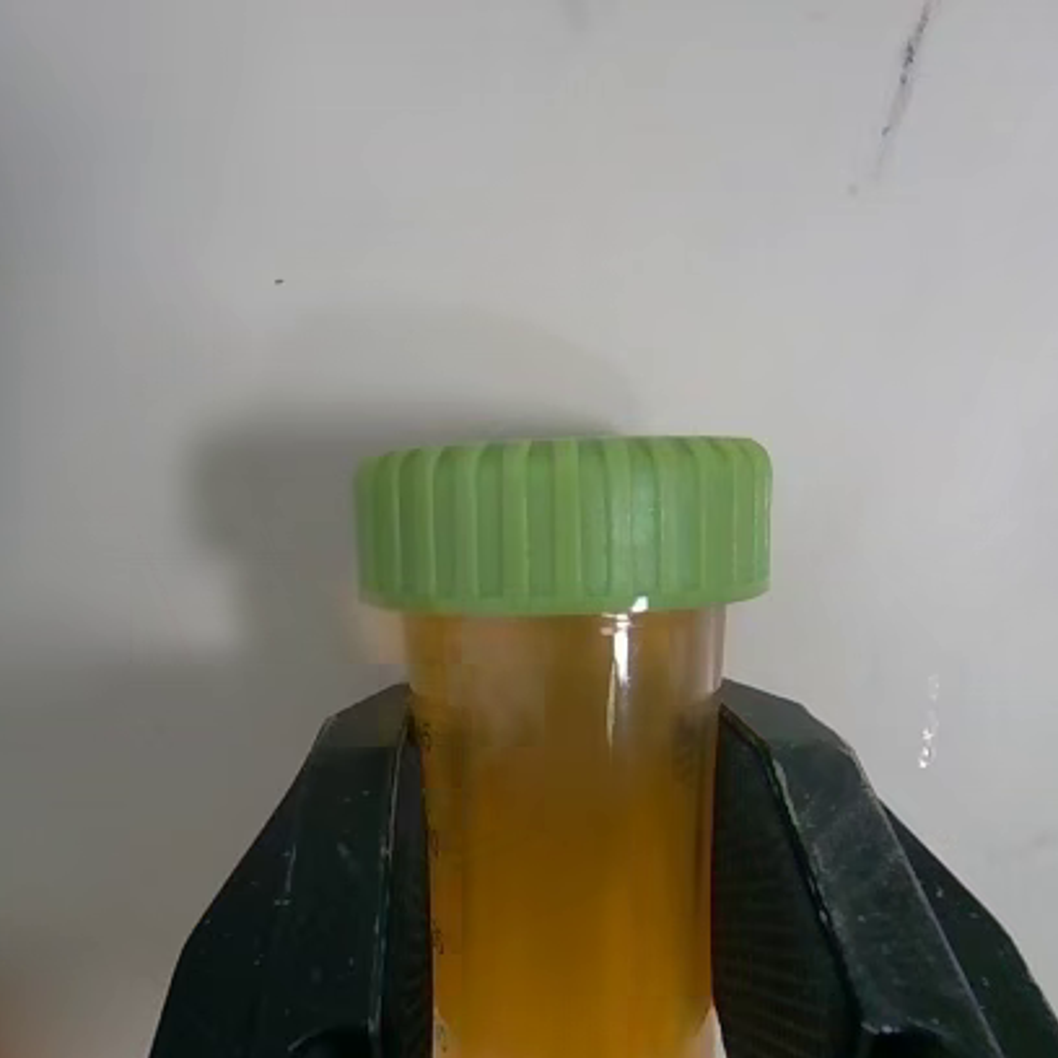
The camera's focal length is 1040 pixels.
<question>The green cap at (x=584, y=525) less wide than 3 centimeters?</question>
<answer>yes</answer>
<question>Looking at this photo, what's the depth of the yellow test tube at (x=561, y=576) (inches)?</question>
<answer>3.0 inches</answer>
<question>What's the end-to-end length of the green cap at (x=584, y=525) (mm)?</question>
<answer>33 millimeters</answer>
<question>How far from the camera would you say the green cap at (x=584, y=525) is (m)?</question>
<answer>0.076 meters</answer>
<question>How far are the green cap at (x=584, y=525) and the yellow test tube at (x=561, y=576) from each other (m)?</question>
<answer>0.004 meters</answer>
